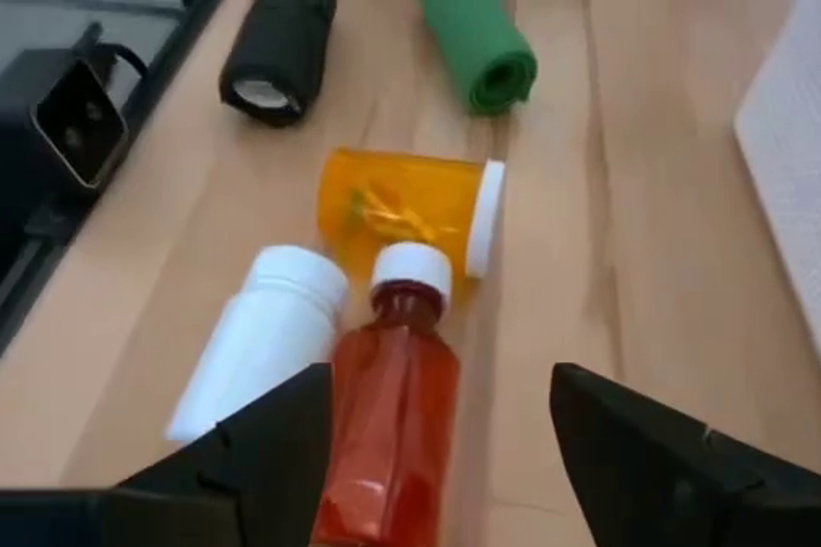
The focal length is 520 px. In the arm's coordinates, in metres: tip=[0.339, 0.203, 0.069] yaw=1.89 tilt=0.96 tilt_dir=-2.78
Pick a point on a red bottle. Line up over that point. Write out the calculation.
Red bottle: pixel (391, 411)
Going straight down, the gripper lands at: (434, 456)
Offset right in the image ≈ -0.012 m
Offset up in the image ≈ 0.012 m
Image right, in the arm's axes = (cos(yaw), sin(yaw)) = (cos(1.89), sin(1.89)) = (-0.314, 0.949)
Image up, in the arm's axes = (-sin(yaw), cos(yaw)) = (-0.949, -0.314)
Move = offset right * image right + offset up * image up = -0.012 * (-0.314, 0.949) + 0.012 * (-0.949, -0.314) = (-0.008, -0.015) m
Goal = tip + move = (0.339, 0.203) + (-0.008, -0.015) = (0.331, 0.188) m
Distance to move = sqrt((-0.008)^2 + (-0.015)^2) = 0.017 m
Lined up before moving (within 0.02 m)? 0.017 < 0.02, so yes
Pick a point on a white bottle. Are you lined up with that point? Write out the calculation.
White bottle: pixel (259, 342)
Going straight down, the gripper lands at: (434, 456)
Offset right in the image ≈ -0.052 m
Offset up in the image ≈ 0.031 m
Image right, in the arm's axes = (cos(yaw), sin(yaw)) = (cos(1.89), sin(1.89)) = (-0.314, 0.949)
Image up, in the arm's axes = (-sin(yaw), cos(yaw)) = (-0.949, -0.314)
Move = offset right * image right + offset up * image up = -0.052 * (-0.314, 0.949) + 0.031 * (-0.949, -0.314) = (-0.013, -0.059) m
Goal = tip + move = (0.339, 0.203) + (-0.013, -0.059) = (0.326, 0.144) m
Distance to move = sqrt((-0.013)^2 + (-0.059)^2) = 0.060 m
Lined up (within 0.02 m)? 0.060 >= 0.02, so no
